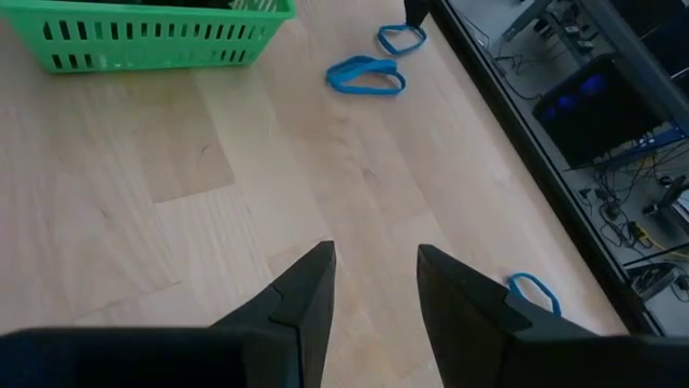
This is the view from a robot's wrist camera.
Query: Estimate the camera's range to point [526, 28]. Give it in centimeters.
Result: About 272.2 centimeters
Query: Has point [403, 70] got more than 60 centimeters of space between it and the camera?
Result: No
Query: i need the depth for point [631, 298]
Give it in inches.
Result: About 12.7 inches
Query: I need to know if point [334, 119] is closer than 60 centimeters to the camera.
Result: Yes
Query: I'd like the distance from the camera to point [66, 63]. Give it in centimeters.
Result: About 19.0 centimeters
